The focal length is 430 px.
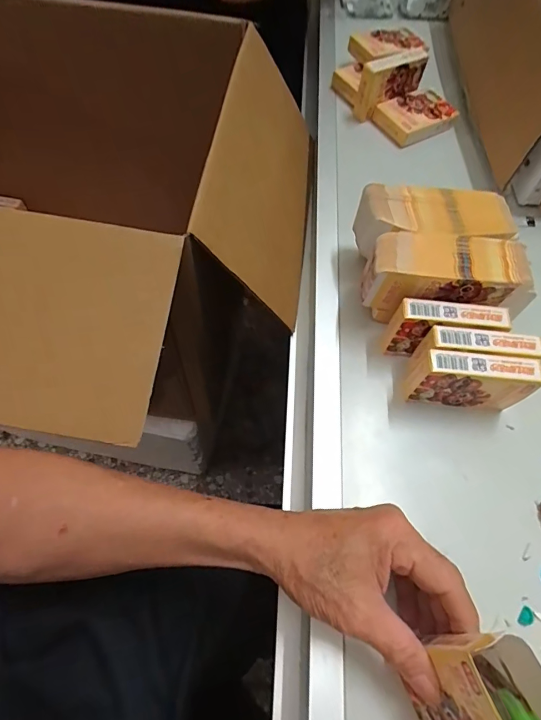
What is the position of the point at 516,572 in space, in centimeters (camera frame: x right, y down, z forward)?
(19.0, 16.4, 33.4)

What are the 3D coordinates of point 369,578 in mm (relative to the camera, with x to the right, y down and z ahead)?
(60, 132, 261)

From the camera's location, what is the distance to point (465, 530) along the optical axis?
351 millimetres

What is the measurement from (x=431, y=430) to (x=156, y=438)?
1.729ft

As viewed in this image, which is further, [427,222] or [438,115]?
[438,115]

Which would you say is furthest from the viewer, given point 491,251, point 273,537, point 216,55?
point 216,55

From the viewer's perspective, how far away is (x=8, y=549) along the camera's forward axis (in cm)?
27.5

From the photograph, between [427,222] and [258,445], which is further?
[258,445]

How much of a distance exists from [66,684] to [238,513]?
8.39 inches

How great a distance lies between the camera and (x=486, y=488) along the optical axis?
14.30 inches

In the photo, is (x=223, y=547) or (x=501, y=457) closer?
(x=223, y=547)

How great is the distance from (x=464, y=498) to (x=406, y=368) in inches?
4.80

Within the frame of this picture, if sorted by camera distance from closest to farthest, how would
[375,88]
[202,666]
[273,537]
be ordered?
1. [273,537]
2. [202,666]
3. [375,88]

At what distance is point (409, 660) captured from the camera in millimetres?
253

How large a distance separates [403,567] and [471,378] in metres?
0.158

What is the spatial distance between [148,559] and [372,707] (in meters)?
0.180

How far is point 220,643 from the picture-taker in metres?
0.476

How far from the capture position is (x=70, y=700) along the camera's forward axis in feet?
1.114

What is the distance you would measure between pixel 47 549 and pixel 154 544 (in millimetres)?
67

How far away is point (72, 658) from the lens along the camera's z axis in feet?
1.156

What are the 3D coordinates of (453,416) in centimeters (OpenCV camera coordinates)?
(16.5, 5.1, 39.0)

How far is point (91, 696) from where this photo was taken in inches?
13.57

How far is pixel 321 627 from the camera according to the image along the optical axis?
307 mm
